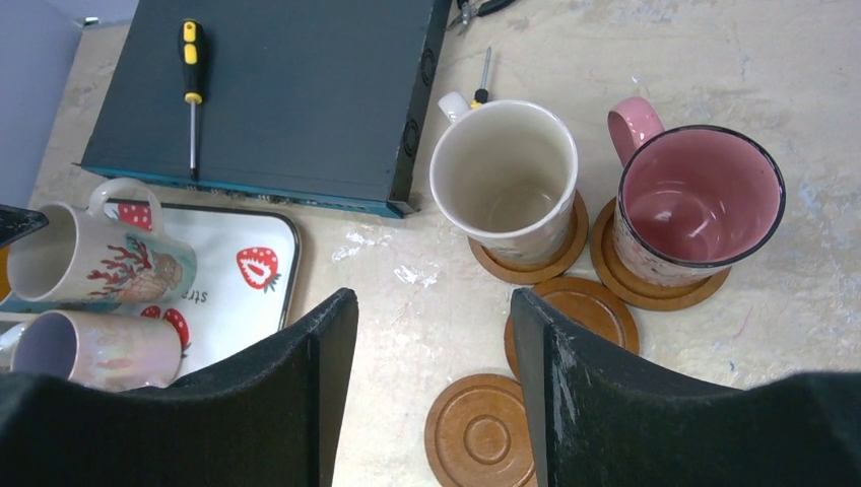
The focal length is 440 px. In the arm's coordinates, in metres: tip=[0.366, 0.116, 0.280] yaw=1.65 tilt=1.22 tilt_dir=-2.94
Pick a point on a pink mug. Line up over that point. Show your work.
Pink mug: pixel (701, 200)
Going straight down, the gripper lands at: (535, 351)
Gap right in the picture ≈ 0.142 m
Gap up in the picture ≈ 0.111 m
Picture right, in the arm's axes = (cos(yaw), sin(yaw)) = (cos(1.65), sin(1.65)) = (-0.079, 0.997)
Picture up, in the arm's axes = (-sin(yaw), cos(yaw)) = (-0.997, -0.079)
Move = gap right × picture right + gap up × picture up = 0.142 × (-0.079, 0.997) + 0.111 × (-0.997, -0.079) = (-0.122, 0.133) m
New position = tip + move = (0.366, 0.116) + (-0.122, 0.133) = (0.244, 0.249) m
Distance to move = √((-0.122)² + 0.133²) = 0.180 m
Already lined up (within 0.02 m)? 0.180 ≥ 0.02, so no
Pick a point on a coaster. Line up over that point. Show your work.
Coaster: pixel (476, 430)
Going straight down, the gripper lands at: (535, 351)
Gap right in the picture ≈ -0.053 m
Gap up in the picture ≈ -0.066 m
Picture right, in the arm's axes = (cos(yaw), sin(yaw)) = (cos(1.65), sin(1.65)) = (-0.079, 0.997)
Picture up, in the arm's axes = (-sin(yaw), cos(yaw)) = (-0.997, -0.079)
Move = gap right × picture right + gap up × picture up = -0.053 × (-0.079, 0.997) + (-0.066) × (-0.997, -0.079) = (0.070, -0.048) m
New position = tip + move = (0.366, 0.116) + (0.070, -0.048) = (0.436, 0.068) m
Distance to move = √(0.070² + (-0.048)²) = 0.085 m
Already lined up (within 0.02 m)? 0.085 ≥ 0.02, so no
